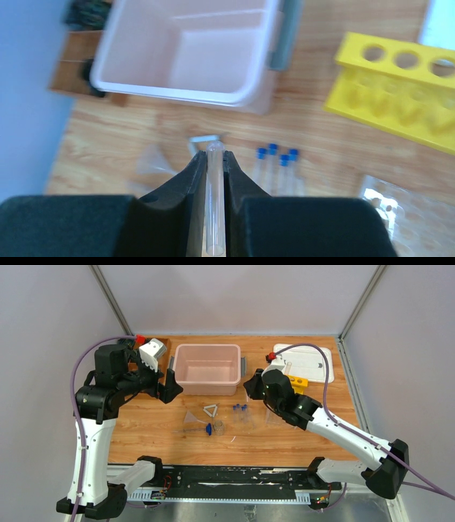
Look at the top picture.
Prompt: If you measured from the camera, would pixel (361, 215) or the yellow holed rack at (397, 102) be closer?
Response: Pixel (361, 215).

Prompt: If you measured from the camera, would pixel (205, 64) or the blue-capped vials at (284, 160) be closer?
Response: The blue-capped vials at (284, 160).

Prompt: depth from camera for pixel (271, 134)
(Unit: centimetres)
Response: 37.9 cm.

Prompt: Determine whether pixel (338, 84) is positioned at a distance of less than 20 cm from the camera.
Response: No.

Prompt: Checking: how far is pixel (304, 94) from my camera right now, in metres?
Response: 0.371 m.

